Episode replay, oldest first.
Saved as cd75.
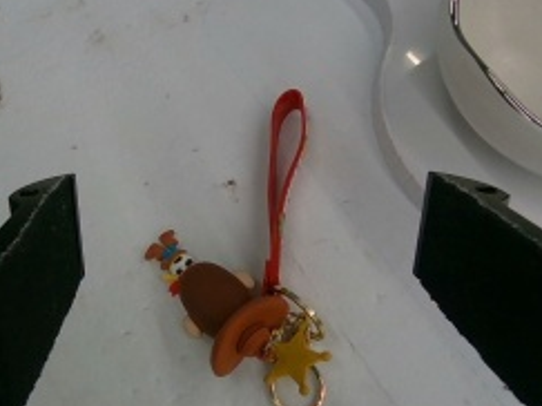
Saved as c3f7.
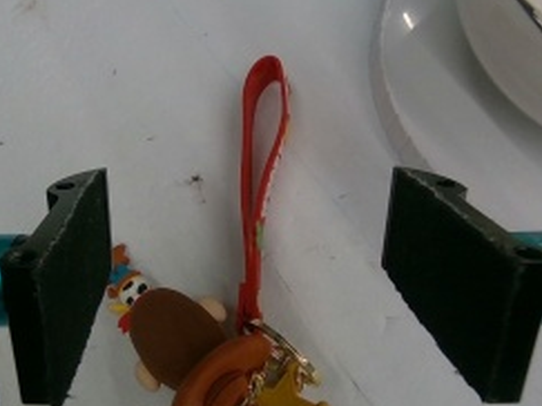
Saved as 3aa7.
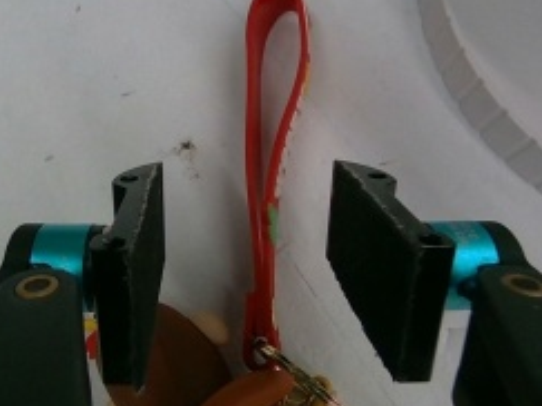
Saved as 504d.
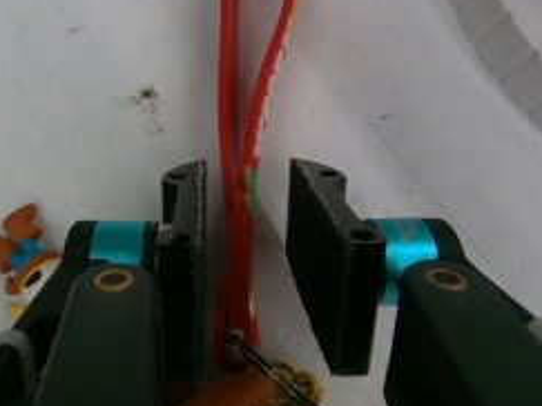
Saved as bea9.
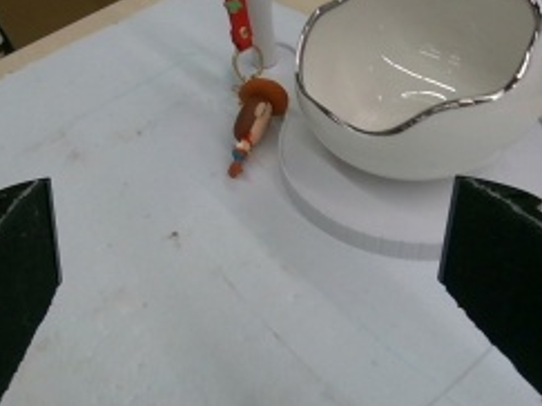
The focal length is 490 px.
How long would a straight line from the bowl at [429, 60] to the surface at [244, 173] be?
0.140m
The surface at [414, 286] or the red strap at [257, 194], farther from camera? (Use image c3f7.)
the red strap at [257, 194]
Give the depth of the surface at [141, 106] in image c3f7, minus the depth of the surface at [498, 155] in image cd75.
-0.040m
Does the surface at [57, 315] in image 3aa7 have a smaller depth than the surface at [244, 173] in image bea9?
yes
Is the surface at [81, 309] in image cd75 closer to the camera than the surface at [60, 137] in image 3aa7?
no
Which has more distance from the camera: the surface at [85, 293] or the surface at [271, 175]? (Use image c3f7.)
the surface at [271, 175]
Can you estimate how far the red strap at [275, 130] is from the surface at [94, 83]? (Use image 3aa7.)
0.061m
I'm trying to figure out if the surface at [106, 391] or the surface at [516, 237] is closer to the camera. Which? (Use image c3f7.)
the surface at [516, 237]
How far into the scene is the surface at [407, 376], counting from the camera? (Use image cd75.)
0.218m
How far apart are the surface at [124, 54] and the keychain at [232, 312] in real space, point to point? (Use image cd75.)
0.171m
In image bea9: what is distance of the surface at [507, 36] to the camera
0.282m
